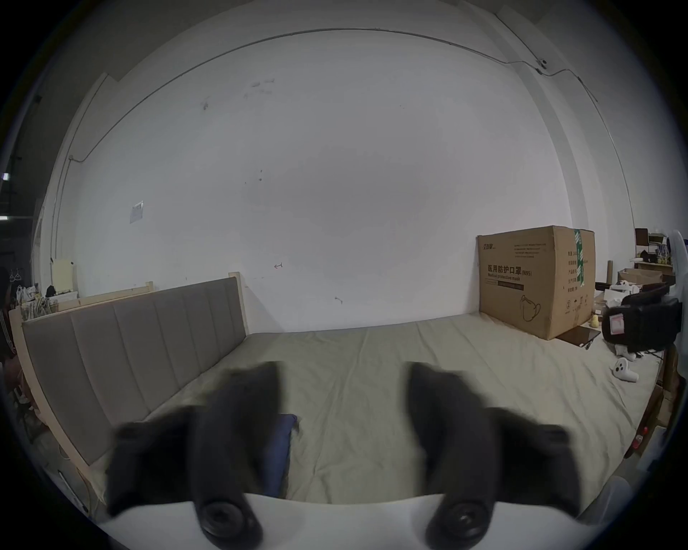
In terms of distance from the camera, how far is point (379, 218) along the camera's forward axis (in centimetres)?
112.1

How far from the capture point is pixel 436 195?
43.45 inches

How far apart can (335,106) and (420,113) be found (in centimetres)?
58.3

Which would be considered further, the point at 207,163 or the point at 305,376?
the point at 207,163

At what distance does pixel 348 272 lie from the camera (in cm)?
114.7

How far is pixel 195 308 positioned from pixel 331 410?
0.66 m

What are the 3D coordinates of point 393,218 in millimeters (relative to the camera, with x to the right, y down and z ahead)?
(285, -331, 1121)

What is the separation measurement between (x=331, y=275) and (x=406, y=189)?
0.67 metres

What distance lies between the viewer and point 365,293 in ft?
3.79

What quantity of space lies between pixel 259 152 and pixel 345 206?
0.68m

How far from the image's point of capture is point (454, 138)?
1.06 meters

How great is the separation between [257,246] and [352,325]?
0.73m

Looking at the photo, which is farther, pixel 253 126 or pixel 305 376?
pixel 253 126

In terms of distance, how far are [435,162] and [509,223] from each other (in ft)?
2.29

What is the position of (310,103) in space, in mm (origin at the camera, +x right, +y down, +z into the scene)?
(-228, -1178, 1048)

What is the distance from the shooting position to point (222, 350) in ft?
2.68

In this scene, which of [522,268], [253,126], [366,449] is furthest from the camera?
[253,126]

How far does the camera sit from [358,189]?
110.5 cm

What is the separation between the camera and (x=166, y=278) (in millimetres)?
1120

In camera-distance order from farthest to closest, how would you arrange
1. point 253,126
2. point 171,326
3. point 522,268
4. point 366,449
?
point 253,126
point 522,268
point 171,326
point 366,449

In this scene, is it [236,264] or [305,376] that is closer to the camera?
[305,376]

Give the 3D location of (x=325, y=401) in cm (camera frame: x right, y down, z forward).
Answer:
(-5.2, 35.3, 49.9)

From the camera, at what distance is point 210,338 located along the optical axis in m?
0.74
